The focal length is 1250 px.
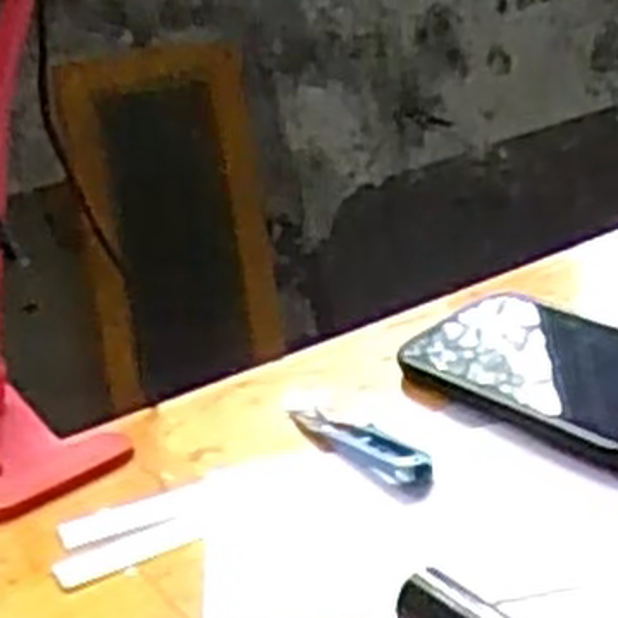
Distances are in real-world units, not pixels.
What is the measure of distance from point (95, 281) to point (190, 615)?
111.0 centimetres

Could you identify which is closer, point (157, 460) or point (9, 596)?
point (9, 596)

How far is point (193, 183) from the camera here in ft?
4.954

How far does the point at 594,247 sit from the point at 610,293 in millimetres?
30

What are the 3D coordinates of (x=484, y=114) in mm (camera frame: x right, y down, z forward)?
(259, -288, 1818)

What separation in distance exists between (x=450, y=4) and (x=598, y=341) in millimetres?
1263

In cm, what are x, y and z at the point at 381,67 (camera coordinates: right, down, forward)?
(10.1, -34.0, 174.3)

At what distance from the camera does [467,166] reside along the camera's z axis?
184.1 cm

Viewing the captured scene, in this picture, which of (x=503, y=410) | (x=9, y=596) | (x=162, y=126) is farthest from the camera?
(x=162, y=126)

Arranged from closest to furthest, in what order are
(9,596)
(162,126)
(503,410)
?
(9,596) < (503,410) < (162,126)

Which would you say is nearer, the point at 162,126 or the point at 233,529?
the point at 233,529

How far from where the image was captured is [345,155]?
1.760 meters

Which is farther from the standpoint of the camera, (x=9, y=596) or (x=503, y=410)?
(x=503, y=410)

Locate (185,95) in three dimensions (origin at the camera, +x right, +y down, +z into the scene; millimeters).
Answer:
(-143, -248, 1457)

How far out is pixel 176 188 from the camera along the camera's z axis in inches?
59.59

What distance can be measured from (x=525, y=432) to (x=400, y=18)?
1292mm

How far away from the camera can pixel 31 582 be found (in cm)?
50.1

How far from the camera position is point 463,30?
176.3 cm

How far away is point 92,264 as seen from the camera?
1544 millimetres

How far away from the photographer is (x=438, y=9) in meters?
1.737

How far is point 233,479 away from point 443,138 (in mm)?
1327

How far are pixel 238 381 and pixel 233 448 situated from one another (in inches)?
2.66

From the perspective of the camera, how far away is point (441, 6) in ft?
5.693
